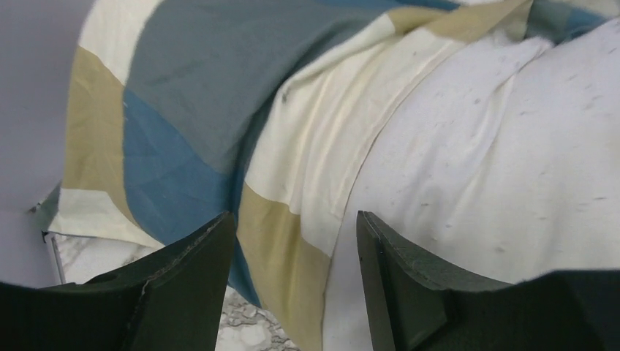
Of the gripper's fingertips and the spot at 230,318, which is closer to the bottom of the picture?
The spot at 230,318.
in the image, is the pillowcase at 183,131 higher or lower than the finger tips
Higher.
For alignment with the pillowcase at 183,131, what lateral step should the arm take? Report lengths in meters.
0.088 meters left.
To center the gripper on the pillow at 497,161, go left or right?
Right.
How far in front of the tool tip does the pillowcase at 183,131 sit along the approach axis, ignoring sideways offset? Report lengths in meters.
0.095 meters.
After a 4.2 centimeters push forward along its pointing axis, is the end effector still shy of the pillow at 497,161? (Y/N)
N.
